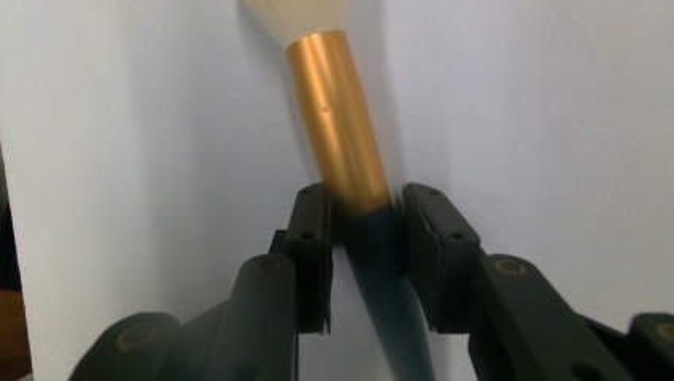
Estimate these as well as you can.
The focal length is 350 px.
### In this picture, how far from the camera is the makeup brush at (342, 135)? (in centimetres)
8.1

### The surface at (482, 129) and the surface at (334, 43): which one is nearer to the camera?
surface at (334, 43)

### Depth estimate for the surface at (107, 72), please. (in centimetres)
10.6

